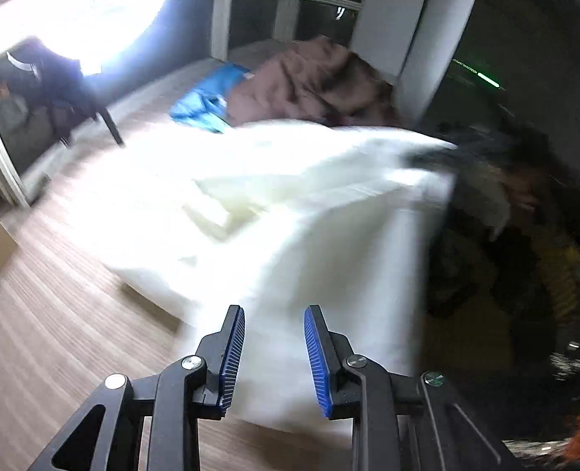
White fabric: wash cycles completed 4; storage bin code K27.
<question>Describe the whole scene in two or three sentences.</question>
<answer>A large piece of pale fabric is blurred as it stretches over a wood-look surface, with black gripper fingers in the foreground. Bunched brown and bright blue material lies further back, and a bright light glares at the top left. The right side of the view is dark and cluttered.</answer>
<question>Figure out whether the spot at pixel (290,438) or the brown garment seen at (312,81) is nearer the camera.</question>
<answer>In the depth comparison of the brown garment seen at (312,81) and the spot at pixel (290,438), the closer one is the spot at pixel (290,438).</answer>
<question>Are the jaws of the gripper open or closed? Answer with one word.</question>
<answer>Open</answer>
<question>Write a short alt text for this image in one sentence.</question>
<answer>A black two-fingered gripper in front of blurred white fabric on a wood-look surface.</answer>
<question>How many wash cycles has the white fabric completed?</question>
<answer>4 wash cycles</answer>
